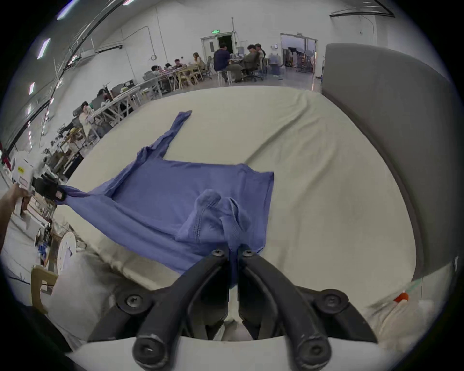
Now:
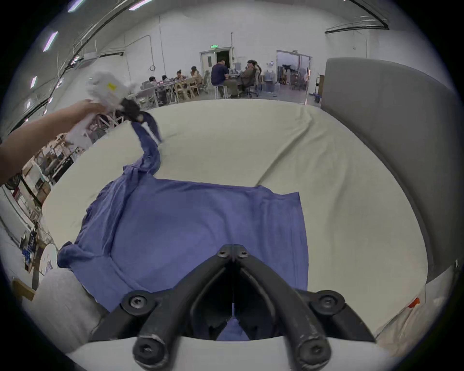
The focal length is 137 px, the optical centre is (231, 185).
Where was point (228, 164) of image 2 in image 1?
[220, 151]
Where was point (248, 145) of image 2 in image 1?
[239, 133]
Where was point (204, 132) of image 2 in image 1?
[203, 122]
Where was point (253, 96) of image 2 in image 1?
[257, 79]
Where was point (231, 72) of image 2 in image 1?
[234, 57]
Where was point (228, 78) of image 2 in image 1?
[231, 63]
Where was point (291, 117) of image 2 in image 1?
[286, 103]
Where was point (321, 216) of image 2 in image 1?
[295, 195]
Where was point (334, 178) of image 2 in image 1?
[316, 162]
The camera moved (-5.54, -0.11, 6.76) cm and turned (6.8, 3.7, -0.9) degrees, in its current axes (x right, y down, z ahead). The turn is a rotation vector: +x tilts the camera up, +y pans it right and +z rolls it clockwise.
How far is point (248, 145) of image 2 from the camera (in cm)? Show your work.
Same point in image 1: (239, 133)
Lens distortion: small
Without the rotation = (239, 133) rotated by (-6.8, -3.7, 0.9) degrees = (231, 151)
Parallax in x = 231 - 248 = -17 px
Pixels from centre = 231 - 231 = 0 px
Depth = (focal length * move right - pixels from centre * move ahead) / parallax = (137 * (-5.54) - 0 * 6.76) / (-17) = (-758.98 - 0) / (-17) = -758.98 / (-17) = 44.6 cm
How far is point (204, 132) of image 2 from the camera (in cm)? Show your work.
Same point in image 1: (203, 122)
Lens distortion: too large to triangulate
Depth by eye ~ 54.5 cm
